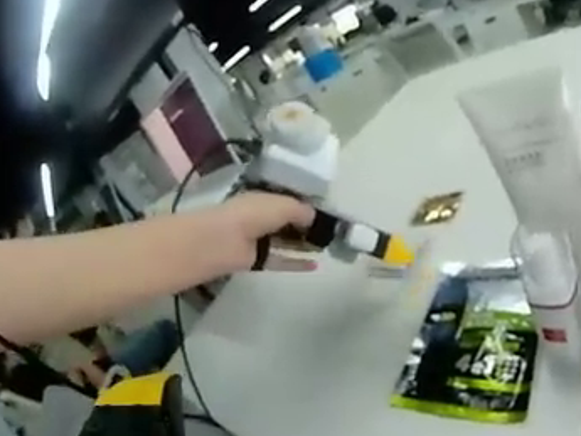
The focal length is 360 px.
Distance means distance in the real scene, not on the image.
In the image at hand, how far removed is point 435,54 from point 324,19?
10.126ft

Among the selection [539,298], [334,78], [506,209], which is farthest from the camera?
[334,78]

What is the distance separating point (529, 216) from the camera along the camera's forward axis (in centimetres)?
17.6

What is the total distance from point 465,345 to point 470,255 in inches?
4.53

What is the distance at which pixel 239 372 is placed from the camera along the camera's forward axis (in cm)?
42.7

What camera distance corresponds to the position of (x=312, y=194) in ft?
1.010

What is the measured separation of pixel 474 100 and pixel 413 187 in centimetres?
37.0

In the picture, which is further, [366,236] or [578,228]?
[366,236]

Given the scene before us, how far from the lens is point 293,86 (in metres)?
3.290

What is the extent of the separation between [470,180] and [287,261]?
274 mm

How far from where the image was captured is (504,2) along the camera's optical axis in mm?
1892

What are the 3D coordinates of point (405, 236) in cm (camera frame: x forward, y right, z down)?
(43.3, 14.3, 2.3)

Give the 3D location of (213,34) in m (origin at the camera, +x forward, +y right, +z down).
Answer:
(4.580, -1.238, -2.565)

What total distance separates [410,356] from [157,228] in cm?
23.2

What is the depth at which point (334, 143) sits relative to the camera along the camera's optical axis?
31.8cm

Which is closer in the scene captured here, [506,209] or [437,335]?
[437,335]

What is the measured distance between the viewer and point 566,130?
0.454 feet

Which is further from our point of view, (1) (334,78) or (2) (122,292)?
(1) (334,78)

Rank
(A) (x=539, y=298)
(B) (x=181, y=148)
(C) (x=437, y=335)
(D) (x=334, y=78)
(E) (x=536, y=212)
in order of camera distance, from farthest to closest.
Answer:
(D) (x=334, y=78) → (B) (x=181, y=148) → (C) (x=437, y=335) → (E) (x=536, y=212) → (A) (x=539, y=298)

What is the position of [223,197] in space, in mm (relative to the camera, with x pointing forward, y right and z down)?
(696, -134, -39)

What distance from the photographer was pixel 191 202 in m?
0.817

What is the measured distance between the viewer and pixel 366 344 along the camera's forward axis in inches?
13.06

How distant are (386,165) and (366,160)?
9.7 cm
